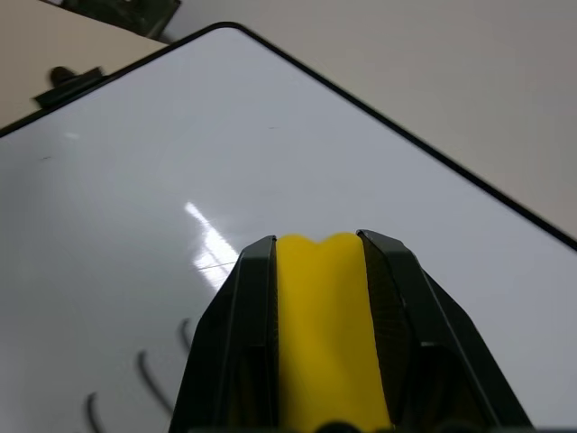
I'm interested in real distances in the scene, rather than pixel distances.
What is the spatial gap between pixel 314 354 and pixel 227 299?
0.100 feet

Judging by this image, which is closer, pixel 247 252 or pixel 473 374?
pixel 473 374

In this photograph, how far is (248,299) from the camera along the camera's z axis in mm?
68

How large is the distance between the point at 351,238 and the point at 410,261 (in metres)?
0.029

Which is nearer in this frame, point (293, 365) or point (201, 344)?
point (201, 344)

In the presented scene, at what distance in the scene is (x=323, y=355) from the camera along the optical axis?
8.5cm

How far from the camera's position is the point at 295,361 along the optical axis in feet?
0.284

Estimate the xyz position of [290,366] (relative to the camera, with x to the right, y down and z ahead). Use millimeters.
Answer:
(2, 36, 86)

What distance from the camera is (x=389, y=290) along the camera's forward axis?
7.3 cm

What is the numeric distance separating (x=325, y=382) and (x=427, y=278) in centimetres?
3.3

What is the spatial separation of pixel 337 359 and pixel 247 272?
31mm

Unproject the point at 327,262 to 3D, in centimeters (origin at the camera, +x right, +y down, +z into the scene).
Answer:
(1.3, 1.3, 10.3)

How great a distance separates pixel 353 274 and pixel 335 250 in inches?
0.40

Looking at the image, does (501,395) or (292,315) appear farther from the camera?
(292,315)

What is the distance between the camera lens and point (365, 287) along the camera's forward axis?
0.092m

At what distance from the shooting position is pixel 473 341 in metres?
0.064

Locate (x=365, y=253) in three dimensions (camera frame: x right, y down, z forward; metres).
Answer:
(0.019, 0.009, 0.082)

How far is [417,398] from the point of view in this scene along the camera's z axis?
2.53 inches

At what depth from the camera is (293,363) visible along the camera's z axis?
0.282ft

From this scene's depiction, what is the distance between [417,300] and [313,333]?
3.2 centimetres

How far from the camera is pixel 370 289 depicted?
0.080 meters
